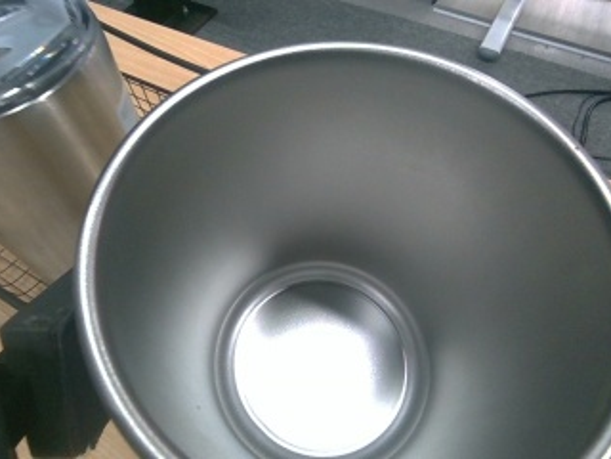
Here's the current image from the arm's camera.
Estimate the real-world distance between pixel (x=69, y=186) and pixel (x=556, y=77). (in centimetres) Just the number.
158.7
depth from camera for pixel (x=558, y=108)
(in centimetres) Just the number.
129.4
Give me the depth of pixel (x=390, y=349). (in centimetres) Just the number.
11.5
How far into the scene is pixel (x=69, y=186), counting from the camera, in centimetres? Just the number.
16.4
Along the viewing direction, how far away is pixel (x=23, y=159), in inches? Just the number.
5.8
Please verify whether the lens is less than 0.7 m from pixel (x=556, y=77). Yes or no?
No
